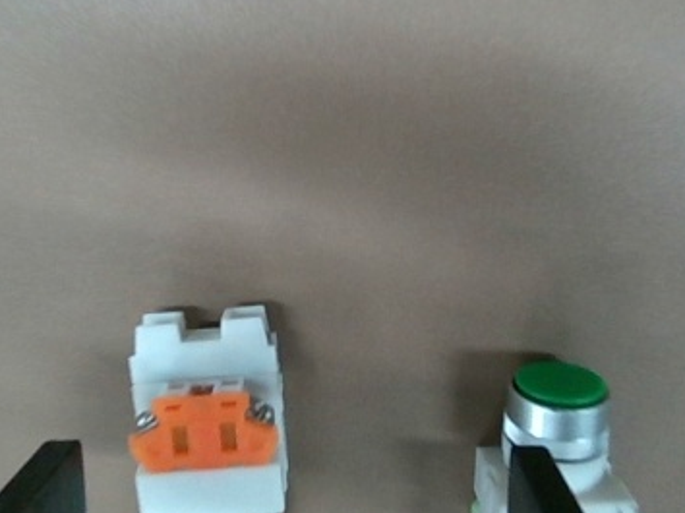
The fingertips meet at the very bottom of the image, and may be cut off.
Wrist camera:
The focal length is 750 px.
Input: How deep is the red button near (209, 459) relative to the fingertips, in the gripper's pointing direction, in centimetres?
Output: About 2.4 cm.
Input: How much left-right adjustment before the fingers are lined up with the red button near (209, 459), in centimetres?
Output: Left: 2.3 cm.
